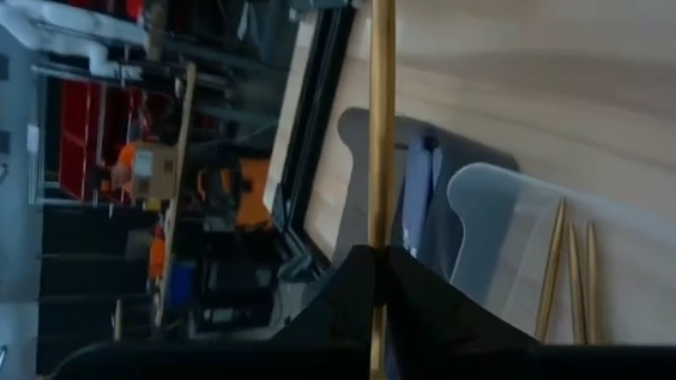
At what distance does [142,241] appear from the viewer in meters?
2.857

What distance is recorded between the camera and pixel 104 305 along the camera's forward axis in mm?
3990

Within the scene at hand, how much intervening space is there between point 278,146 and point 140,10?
1768 mm

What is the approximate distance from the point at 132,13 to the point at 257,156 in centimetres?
102.3

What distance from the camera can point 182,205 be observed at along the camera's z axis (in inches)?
100.92

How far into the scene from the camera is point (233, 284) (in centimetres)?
268.9

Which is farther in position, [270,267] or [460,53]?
[270,267]

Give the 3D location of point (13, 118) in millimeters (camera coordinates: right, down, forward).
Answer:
(-2850, -632, 3489)

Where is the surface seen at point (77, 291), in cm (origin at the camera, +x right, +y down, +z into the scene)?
(-260.3, 101.9, 390.1)

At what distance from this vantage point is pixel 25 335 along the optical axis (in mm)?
3955

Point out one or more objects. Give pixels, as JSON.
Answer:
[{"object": "gold utensil", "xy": [382, 113]}]

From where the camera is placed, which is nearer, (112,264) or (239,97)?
(239,97)

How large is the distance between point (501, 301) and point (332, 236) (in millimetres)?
254

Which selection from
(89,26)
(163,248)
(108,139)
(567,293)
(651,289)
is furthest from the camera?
(108,139)

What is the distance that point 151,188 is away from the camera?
92.56 inches

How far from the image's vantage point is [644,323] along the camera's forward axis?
0.627ft

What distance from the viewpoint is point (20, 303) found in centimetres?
388.5

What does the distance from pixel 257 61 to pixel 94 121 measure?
177.6 cm
